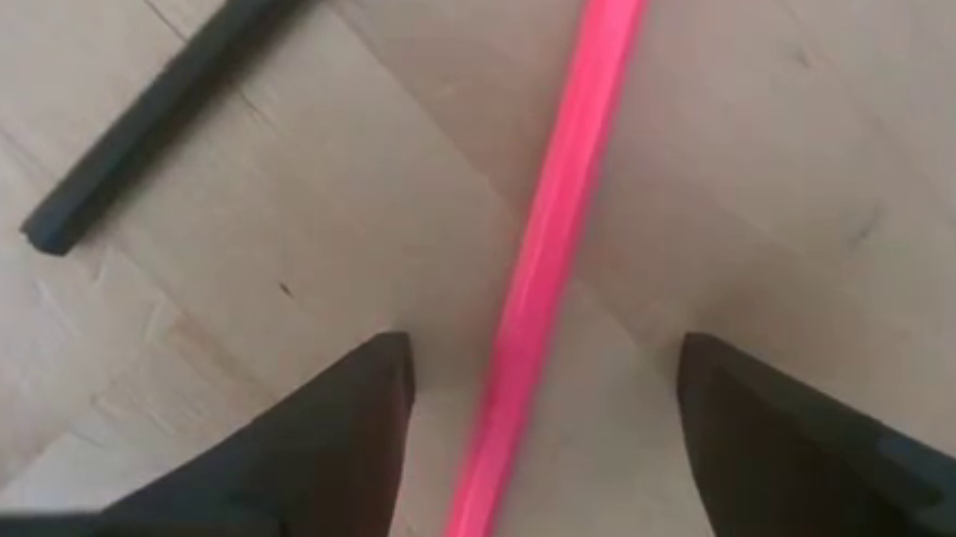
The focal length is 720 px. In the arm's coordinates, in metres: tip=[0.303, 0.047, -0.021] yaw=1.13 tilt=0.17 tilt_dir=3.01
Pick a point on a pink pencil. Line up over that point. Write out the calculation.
Pink pencil: pixel (560, 220)
Where the gripper would land: (558, 371)
Gap right in the image ≈ -0.001 m
Gap up in the image ≈ 0.026 m
Image right, in the arm's axes = (cos(yaw), sin(yaw)) = (cos(1.13), sin(1.13)) = (0.427, 0.904)
Image up, in the arm's axes = (-sin(yaw), cos(yaw)) = (-0.904, 0.427)
Move = gap right × image right + gap up × image up = -0.001 × (0.427, 0.904) + 0.026 × (-0.904, 0.427) = (-0.024, 0.010) m
Goal = tip + move = (0.303, 0.047) + (-0.024, 0.010) = (0.279, 0.057) m
Length of the move = √((-0.024)² + 0.010²) = 0.026 m
Lined up to begin with (within 0.02 m)? 0.026 ≥ 0.02, so no
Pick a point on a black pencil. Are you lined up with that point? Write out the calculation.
Black pencil: pixel (207, 42)
Where the gripper would land: (558, 371)
Gap right in the image ≈ -0.046 m
Gap up in the image ≈ 0.048 m
Image right, in the arm's axes = (cos(yaw), sin(yaw)) = (cos(1.13), sin(1.13)) = (0.427, 0.904)
Image up, in the arm's axes = (-sin(yaw), cos(yaw)) = (-0.904, 0.427)
Move = gap right × image right + gap up × image up = -0.046 × (0.427, 0.904) + 0.048 × (-0.904, 0.427) = (-0.063, -0.021) m
Goal = tip + move = (0.303, 0.047) + (-0.063, -0.021) = (0.240, 0.026) m
Length of the move = √((-0.063)² + (-0.021)²) = 0.066 m
Lined up (within 0.02 m)? 0.066 ≥ 0.02, so no
